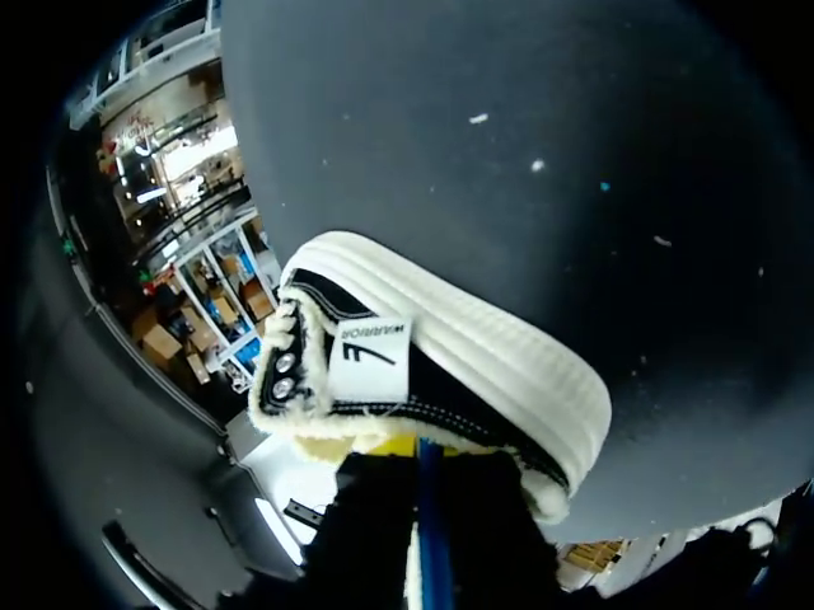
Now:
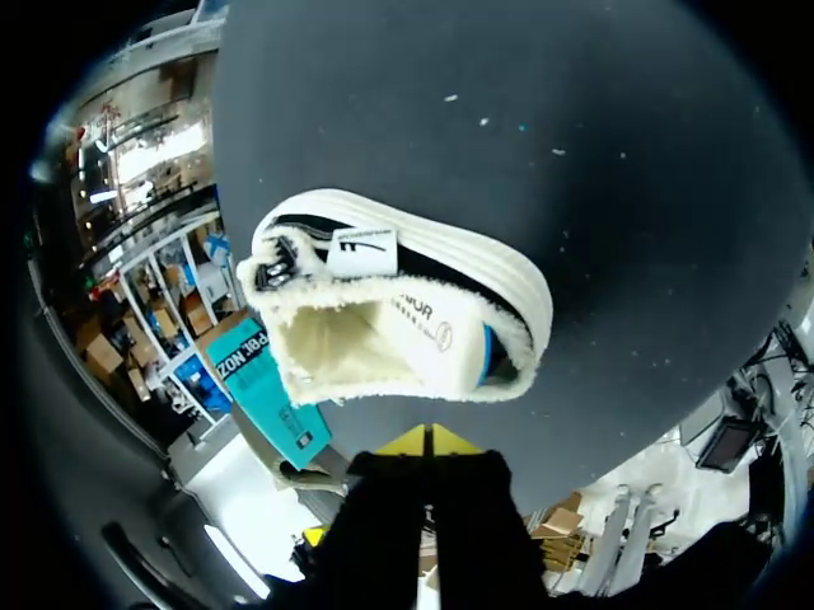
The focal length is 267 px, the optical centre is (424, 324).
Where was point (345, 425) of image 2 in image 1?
hidden
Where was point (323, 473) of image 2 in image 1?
hidden
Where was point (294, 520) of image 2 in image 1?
hidden
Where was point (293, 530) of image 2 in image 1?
hidden
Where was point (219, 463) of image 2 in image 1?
[276, 439]
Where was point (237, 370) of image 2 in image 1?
hidden
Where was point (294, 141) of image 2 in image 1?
[305, 165]
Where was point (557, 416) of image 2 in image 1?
[596, 492]
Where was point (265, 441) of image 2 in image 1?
hidden
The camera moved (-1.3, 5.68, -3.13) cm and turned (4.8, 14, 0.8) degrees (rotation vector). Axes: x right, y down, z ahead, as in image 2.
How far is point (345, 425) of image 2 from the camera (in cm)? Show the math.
Match in image 1: hidden, so can't triangulate
Depth by eye ≈ 51.2 cm
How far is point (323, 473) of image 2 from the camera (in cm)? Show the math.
Match in image 1: hidden, so can't triangulate
Depth by eye ≈ 183.2 cm
